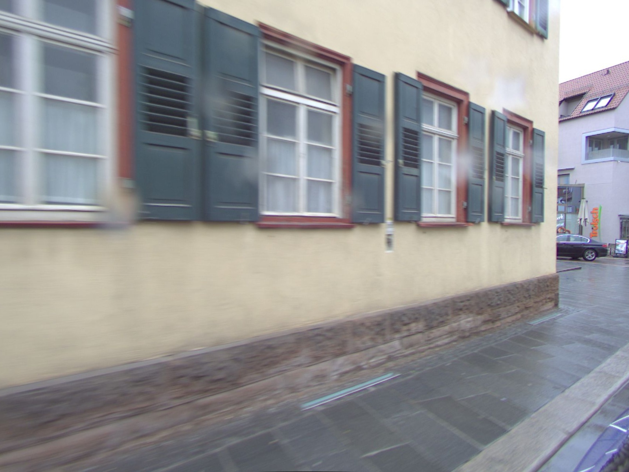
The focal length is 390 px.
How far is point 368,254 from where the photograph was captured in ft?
13.0

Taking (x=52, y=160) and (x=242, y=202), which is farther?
(x=242, y=202)

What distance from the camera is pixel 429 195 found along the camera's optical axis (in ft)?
16.1

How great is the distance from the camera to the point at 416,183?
4338 mm

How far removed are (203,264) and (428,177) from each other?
3.17 meters

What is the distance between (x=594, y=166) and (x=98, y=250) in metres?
39.3

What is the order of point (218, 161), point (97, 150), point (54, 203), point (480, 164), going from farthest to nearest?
point (480, 164), point (218, 161), point (97, 150), point (54, 203)

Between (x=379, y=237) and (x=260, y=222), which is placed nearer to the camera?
(x=260, y=222)

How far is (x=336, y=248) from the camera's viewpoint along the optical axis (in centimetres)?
367

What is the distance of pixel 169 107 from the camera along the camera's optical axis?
2.57m

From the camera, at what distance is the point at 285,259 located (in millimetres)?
3310

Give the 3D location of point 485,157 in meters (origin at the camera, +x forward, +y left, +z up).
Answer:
(5.38, -2.35, 1.04)

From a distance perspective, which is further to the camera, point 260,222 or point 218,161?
point 260,222

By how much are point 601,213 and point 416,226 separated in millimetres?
35532

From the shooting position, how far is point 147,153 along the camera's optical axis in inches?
98.9

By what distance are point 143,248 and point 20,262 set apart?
0.66 meters

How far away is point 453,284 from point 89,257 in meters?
4.10

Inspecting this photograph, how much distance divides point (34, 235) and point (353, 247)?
8.44 feet

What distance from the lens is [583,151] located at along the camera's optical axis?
33.3 meters

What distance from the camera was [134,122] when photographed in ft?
8.15

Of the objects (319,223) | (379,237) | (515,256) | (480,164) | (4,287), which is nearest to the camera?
(4,287)

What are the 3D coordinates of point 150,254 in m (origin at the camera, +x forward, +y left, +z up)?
(2.59, 1.09, -0.12)

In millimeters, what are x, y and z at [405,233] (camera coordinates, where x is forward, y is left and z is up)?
(4344, -1013, 24)
